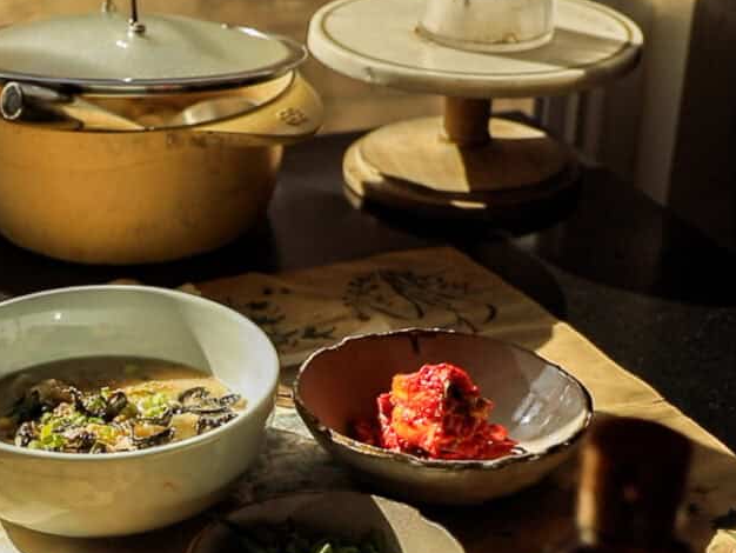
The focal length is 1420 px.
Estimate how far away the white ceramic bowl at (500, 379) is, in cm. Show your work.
Edge pixels: (291, 390), (587, 427)
Physical size ≈ 20.0 cm
Size in pixels = √((587 − 291)² + (427 − 390)²) = 298 px
Depth = focal length × physical size / size in pixels = 1420 × 20.0 / 298 = 95.3 cm
